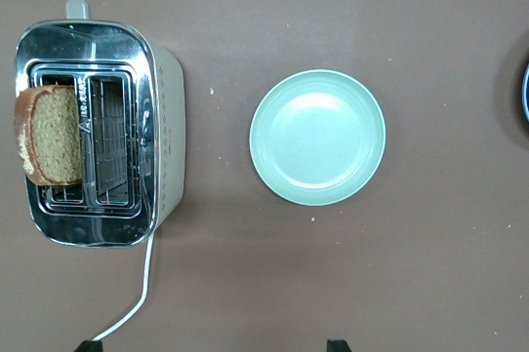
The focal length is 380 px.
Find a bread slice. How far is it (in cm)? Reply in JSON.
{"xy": [45, 112], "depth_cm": 37.9}
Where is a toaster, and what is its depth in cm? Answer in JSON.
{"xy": [125, 79], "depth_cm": 39.3}
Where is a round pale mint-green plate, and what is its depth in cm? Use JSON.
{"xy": [318, 123], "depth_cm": 56.7}
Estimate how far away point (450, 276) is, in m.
0.624
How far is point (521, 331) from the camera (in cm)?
64.2
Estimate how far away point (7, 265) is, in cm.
65.3
